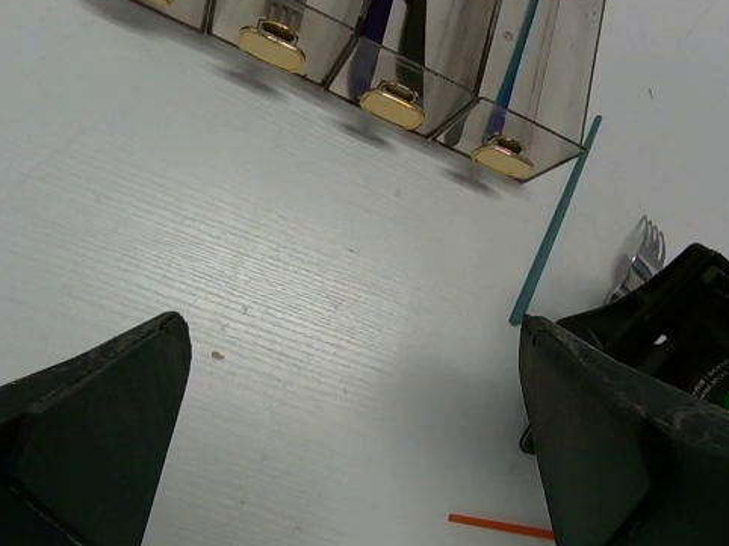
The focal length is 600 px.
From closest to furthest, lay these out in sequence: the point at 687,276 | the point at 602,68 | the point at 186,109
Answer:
the point at 687,276 < the point at 186,109 < the point at 602,68

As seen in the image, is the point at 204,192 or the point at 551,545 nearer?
the point at 204,192

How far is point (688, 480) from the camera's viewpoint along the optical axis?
6.8cm

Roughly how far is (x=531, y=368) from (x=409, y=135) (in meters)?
0.284

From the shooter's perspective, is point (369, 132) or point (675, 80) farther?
point (675, 80)

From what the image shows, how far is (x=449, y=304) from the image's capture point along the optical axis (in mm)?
386

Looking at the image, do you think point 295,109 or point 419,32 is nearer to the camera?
point 295,109

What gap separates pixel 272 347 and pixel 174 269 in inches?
2.75

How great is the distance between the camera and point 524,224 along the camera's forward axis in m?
0.418

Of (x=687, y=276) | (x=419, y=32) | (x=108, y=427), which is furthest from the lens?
(x=419, y=32)

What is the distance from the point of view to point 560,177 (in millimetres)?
438

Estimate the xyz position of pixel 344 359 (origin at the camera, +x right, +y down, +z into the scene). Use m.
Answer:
(-0.012, 0.051, 0.355)

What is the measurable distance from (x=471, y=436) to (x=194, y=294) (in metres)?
0.191

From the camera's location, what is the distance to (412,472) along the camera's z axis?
14.06 inches

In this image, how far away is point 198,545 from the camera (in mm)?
310

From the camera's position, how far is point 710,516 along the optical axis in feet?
0.210

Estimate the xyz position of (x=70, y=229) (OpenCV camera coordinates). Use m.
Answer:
(-0.156, -0.023, 0.315)

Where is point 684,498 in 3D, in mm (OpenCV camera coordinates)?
(38, 26, 69)

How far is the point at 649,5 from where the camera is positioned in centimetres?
50.9

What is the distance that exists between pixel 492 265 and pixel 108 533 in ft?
1.077

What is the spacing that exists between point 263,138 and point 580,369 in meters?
0.294

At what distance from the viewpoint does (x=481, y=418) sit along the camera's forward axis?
0.380 metres

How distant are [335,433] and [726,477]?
298mm
